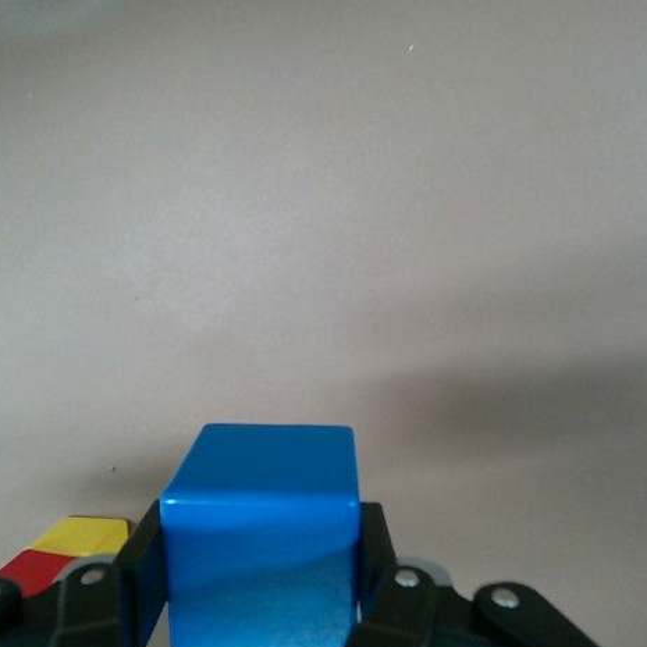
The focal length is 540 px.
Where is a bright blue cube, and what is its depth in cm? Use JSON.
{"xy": [260, 550], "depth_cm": 13.5}
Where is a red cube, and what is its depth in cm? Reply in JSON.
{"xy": [31, 562], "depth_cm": 32.8}
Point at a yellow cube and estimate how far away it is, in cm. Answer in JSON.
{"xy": [86, 532], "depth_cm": 36.2}
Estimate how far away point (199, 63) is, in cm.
32.4
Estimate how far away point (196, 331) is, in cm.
35.0
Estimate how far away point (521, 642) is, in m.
0.094
